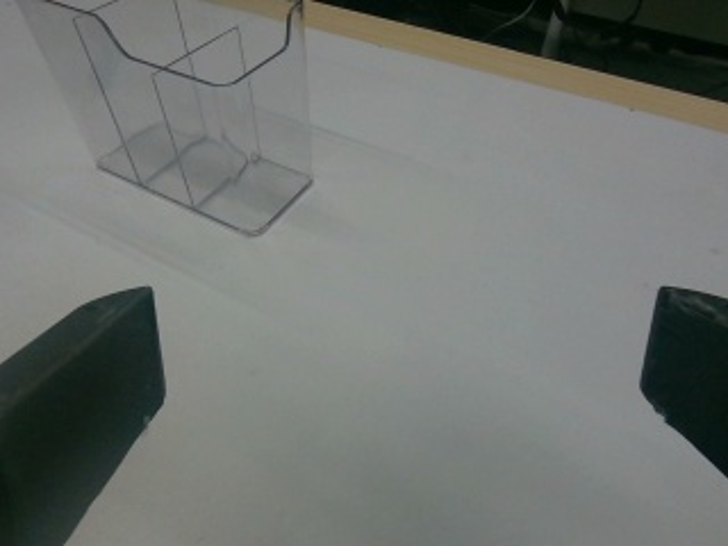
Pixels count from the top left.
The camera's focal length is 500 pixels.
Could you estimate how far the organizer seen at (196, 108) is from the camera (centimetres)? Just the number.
20.9
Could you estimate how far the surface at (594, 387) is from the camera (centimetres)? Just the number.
21.0
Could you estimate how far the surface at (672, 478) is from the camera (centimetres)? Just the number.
18.6
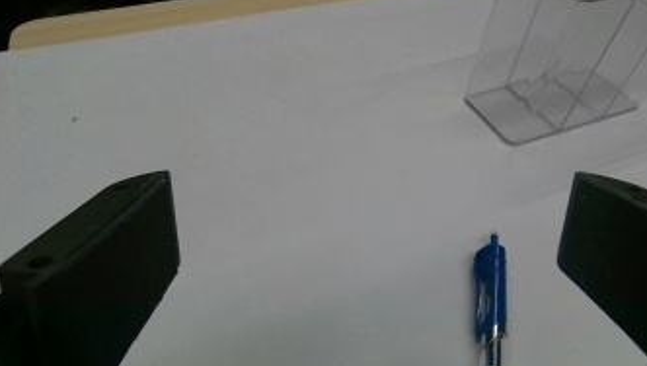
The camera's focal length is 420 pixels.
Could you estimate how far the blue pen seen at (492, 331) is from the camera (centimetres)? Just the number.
18.5
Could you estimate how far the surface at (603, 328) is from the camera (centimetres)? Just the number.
19.6
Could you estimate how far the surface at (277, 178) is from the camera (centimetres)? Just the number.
25.6
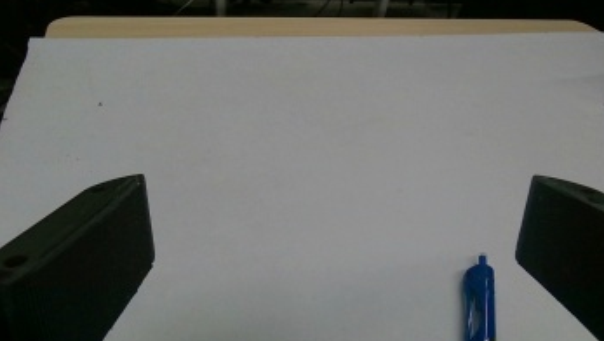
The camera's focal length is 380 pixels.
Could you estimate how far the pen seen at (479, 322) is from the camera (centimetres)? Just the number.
18.0
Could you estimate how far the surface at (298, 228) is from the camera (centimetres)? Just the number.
21.8
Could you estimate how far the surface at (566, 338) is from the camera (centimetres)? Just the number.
18.9
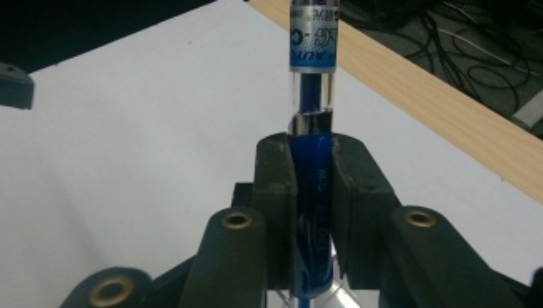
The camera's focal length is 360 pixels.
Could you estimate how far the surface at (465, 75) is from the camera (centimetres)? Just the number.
135.8
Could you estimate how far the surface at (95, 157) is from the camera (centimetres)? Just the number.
31.8
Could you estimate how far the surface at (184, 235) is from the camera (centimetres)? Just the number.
27.6
